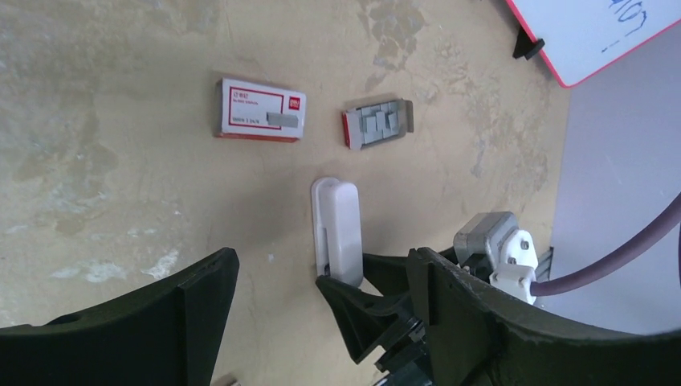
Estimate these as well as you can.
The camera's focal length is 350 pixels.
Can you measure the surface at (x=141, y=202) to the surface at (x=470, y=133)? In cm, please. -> 40.8 cm
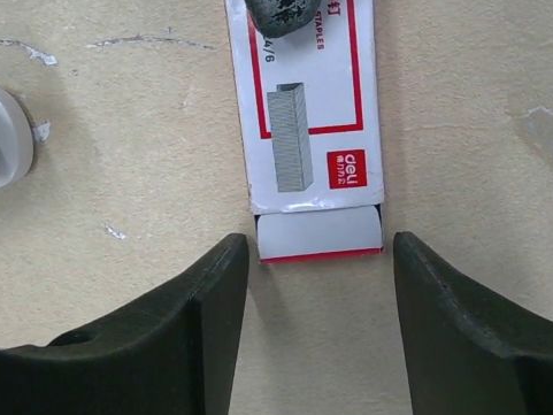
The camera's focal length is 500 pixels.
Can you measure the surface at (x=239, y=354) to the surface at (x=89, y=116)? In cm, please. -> 8.7 cm
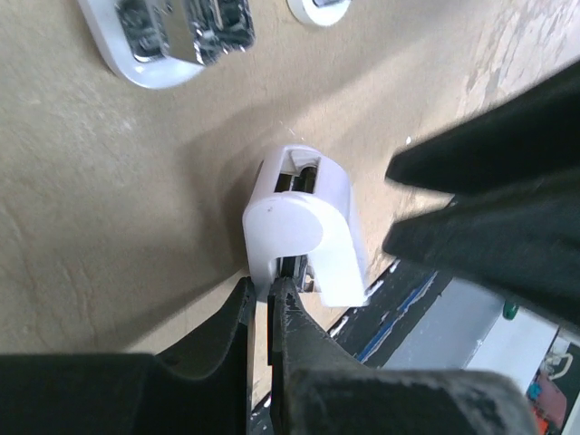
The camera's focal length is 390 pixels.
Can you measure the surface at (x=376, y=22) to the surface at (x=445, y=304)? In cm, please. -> 34.5 cm
